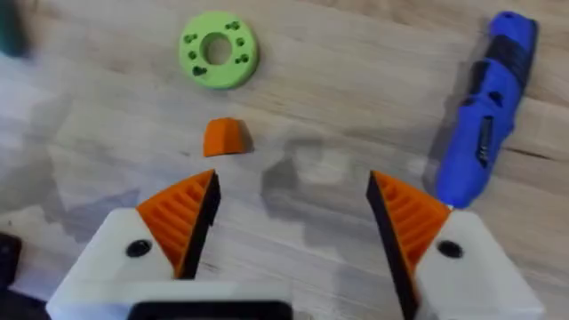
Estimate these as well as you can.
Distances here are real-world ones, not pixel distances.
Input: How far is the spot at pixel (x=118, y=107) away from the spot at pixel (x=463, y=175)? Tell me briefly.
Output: Roughly 399 millimetres.
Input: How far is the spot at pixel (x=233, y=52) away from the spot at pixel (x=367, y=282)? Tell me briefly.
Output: Roughly 308 millimetres.
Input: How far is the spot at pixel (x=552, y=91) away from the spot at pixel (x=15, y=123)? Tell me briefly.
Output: Roughly 638 millimetres.
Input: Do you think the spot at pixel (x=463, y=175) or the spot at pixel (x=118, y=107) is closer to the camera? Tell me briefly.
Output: Closer: the spot at pixel (x=463, y=175)
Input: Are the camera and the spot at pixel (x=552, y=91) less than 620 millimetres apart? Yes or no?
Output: yes
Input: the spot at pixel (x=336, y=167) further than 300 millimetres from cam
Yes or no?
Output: yes
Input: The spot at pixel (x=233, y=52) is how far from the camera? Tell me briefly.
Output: About 365 millimetres from the camera.
